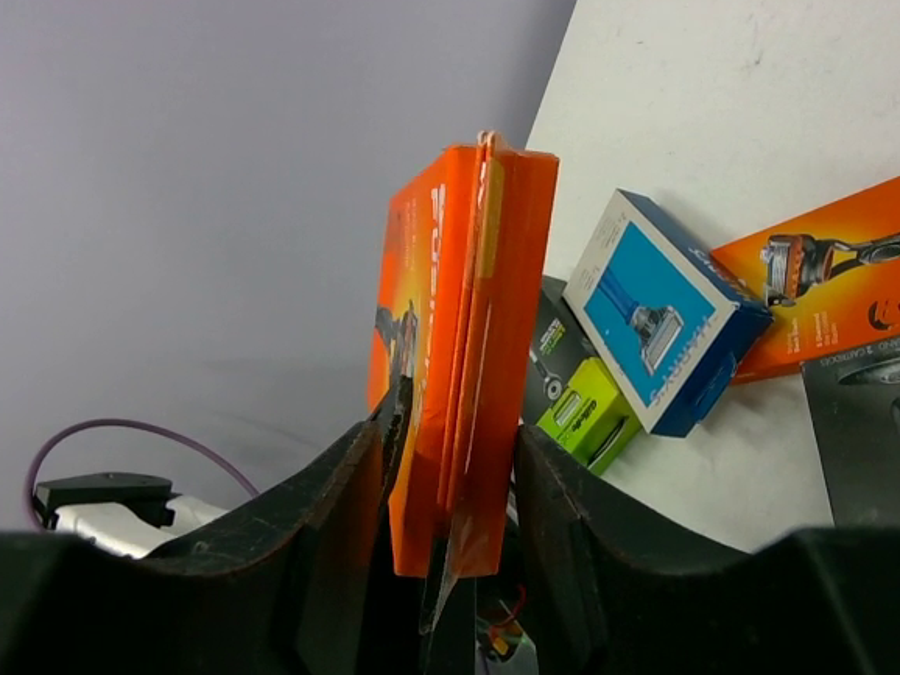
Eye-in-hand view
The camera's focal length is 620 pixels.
Q: Does hugging the left side of the frame give less or more clearance from the light blue pack at (671, 323) than hugging the right side?
A: more
Q: A person stands across from the camera looking straight at it. To that person, is the light blue pack at (671, 323) on the right or left side of the orange pack at (850, 273)?
A: right
